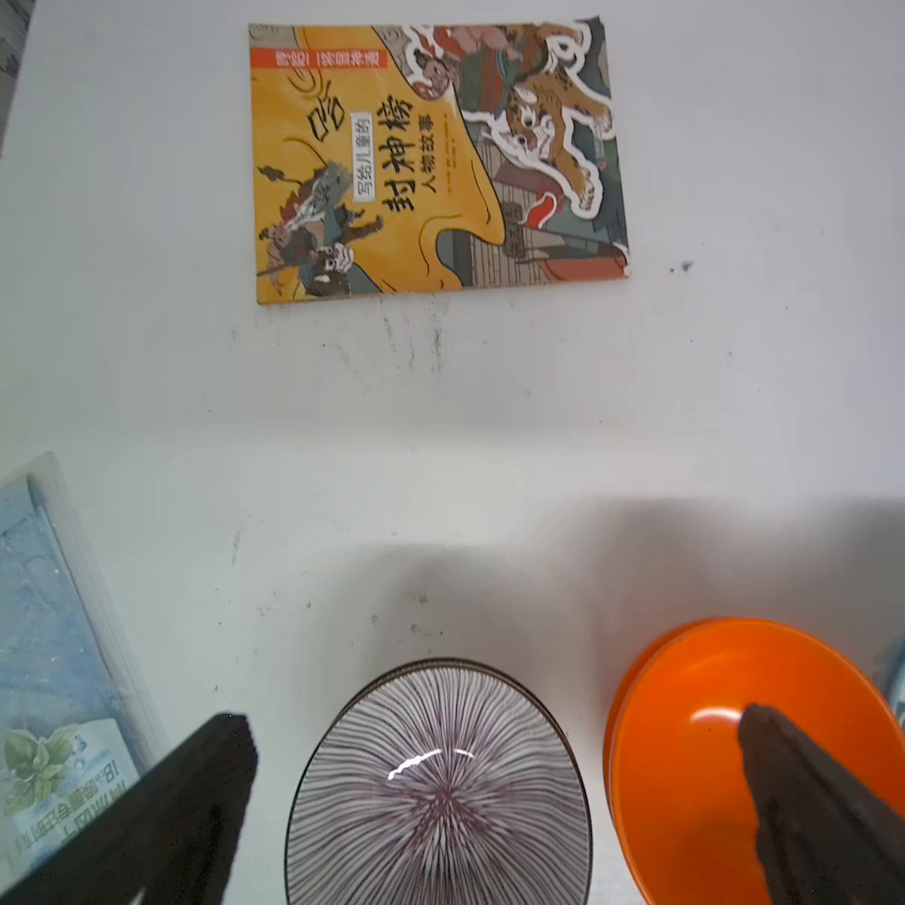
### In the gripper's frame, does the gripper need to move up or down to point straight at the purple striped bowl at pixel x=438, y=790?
Down.

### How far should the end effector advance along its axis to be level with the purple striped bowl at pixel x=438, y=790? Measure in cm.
About 7.8 centimeters.

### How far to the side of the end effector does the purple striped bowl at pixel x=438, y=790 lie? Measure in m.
Left 0.027 meters.

